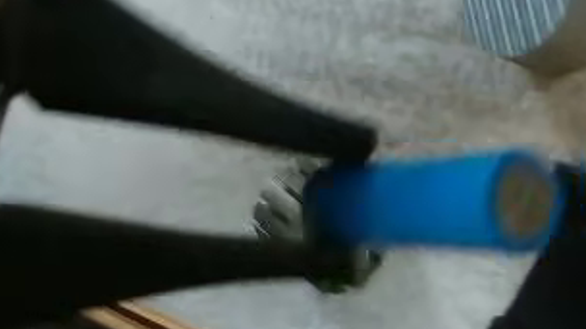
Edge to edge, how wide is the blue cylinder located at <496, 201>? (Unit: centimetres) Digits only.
1.6
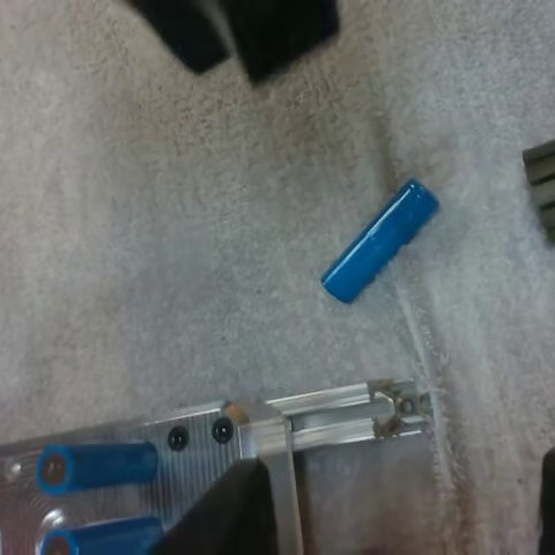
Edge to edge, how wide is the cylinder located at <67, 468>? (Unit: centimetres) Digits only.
1.6
